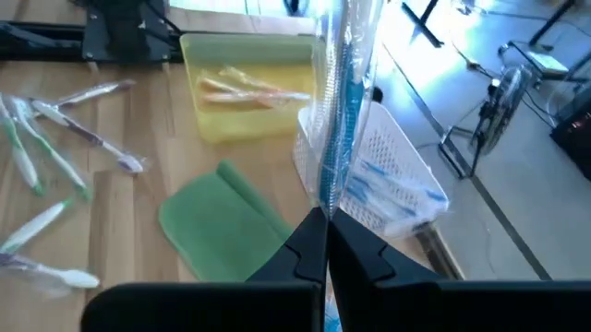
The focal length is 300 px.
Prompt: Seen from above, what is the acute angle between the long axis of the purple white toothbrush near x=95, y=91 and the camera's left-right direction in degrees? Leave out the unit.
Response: 45

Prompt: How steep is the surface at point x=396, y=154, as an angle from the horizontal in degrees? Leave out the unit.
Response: 86

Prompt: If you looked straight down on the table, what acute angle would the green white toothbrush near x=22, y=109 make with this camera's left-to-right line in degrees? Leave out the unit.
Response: 45

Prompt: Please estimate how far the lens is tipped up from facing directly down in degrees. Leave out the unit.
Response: 38

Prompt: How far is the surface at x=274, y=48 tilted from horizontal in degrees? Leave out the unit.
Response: 63

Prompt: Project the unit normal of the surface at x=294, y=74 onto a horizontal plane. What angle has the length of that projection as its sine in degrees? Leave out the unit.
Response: 0

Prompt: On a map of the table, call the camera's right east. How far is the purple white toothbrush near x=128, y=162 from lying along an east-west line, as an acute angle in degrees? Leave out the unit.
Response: 28

